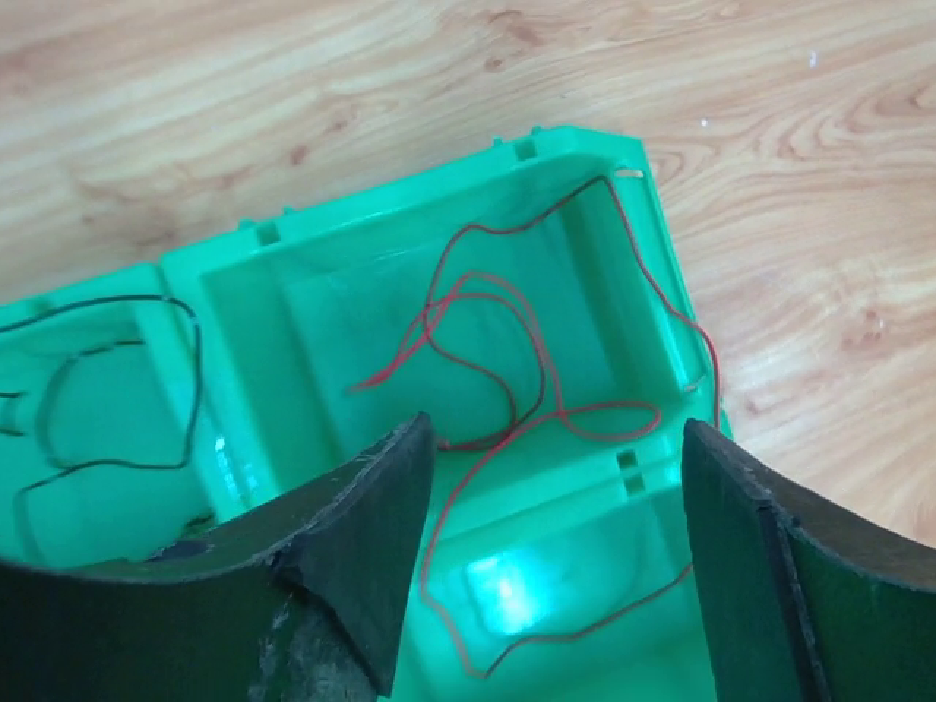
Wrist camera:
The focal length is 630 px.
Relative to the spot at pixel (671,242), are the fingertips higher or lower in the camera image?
lower
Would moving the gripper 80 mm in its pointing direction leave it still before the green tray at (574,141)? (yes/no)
yes
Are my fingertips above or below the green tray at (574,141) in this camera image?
below
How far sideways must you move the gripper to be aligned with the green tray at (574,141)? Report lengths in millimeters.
5 mm right
